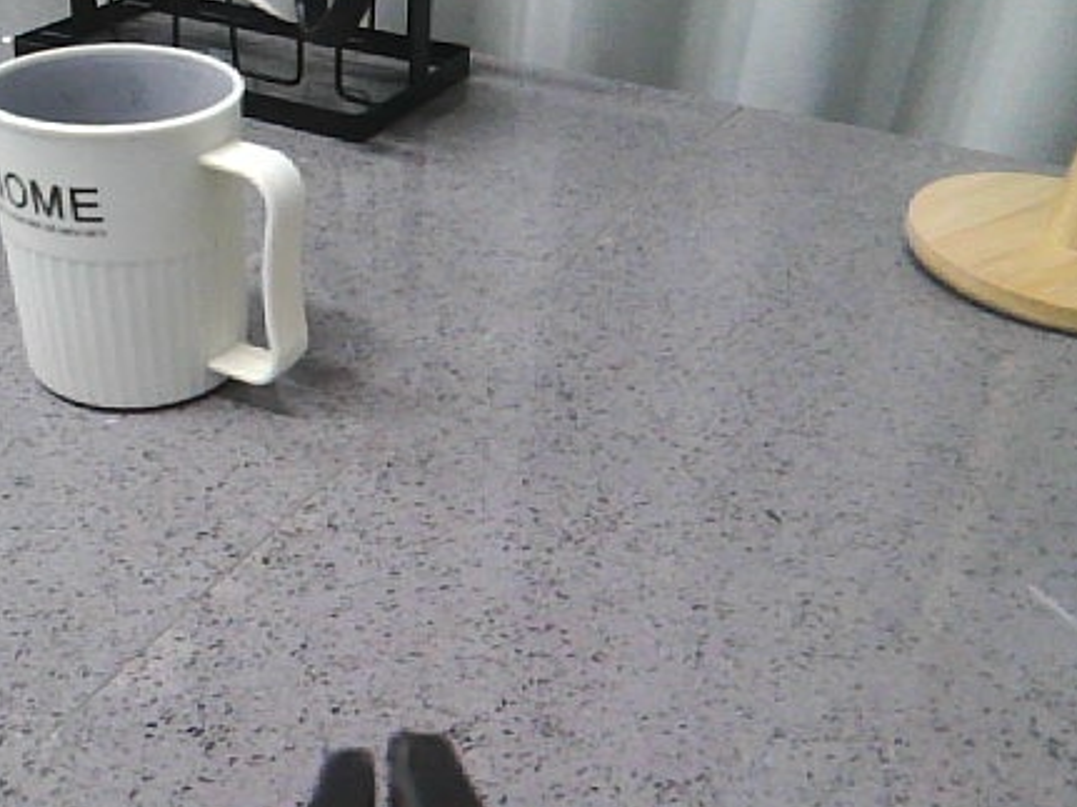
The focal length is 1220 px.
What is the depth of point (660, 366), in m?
0.43
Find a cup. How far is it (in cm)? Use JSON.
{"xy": [121, 166], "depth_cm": 33.8}
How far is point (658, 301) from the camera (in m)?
0.47
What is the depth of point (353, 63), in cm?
69.2
